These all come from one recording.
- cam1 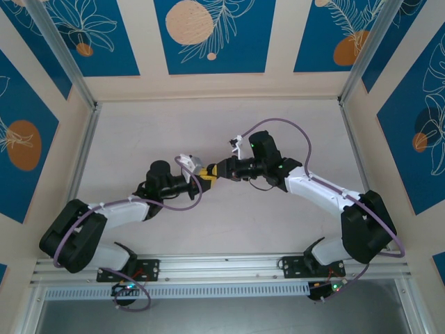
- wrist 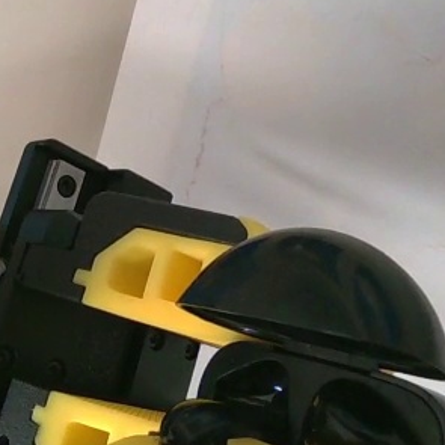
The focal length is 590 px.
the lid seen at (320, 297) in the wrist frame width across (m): 0.017
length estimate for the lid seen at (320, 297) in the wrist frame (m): 0.036
